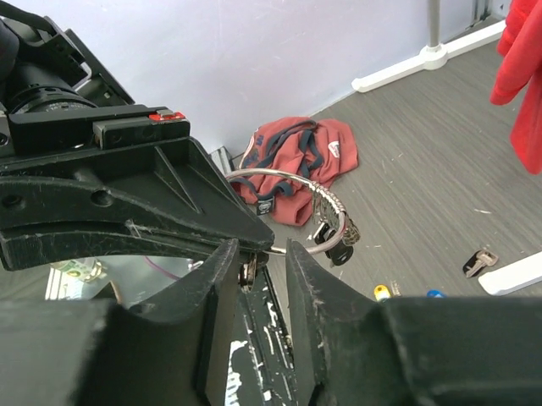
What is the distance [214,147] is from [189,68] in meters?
0.226

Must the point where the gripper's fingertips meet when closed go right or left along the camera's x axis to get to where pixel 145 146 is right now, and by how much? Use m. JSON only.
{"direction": "left", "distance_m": 0.060}

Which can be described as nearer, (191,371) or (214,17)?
(191,371)

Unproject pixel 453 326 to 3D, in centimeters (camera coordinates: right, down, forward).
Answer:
(1.9, 1.2, 3.3)

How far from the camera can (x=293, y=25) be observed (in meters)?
0.728

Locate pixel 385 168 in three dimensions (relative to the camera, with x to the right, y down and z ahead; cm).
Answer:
(23.6, -7.5, 65.6)

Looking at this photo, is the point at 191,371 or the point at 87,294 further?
the point at 87,294

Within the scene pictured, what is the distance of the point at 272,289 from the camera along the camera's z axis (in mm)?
613

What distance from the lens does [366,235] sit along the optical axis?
0.595m

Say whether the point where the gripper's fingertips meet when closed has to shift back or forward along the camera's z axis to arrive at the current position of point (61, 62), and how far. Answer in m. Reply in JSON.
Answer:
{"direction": "forward", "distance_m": 0.088}

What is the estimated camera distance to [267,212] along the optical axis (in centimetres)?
68.2

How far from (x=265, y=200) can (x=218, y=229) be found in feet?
1.769

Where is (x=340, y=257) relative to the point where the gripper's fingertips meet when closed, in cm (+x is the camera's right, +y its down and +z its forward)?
(4.6, 1.2, 4.7)

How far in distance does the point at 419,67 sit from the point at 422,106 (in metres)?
0.120

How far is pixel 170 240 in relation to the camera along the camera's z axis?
6.30 inches

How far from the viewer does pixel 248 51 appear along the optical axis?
0.744 metres

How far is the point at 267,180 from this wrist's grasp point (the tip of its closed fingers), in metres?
0.555

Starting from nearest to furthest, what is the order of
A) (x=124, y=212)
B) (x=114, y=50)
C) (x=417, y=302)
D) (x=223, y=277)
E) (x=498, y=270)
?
(x=417, y=302) < (x=223, y=277) < (x=124, y=212) < (x=498, y=270) < (x=114, y=50)

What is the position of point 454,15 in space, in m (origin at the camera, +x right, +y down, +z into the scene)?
(0.460, -0.468, 0.805)

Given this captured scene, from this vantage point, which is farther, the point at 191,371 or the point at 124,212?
the point at 124,212

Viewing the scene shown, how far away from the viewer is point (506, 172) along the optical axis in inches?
21.81

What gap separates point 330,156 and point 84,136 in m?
0.569

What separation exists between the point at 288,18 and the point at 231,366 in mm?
705

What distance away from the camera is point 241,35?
717 mm

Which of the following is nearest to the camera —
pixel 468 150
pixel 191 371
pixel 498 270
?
pixel 191 371

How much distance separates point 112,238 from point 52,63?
0.161 m

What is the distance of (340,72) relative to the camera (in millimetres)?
836
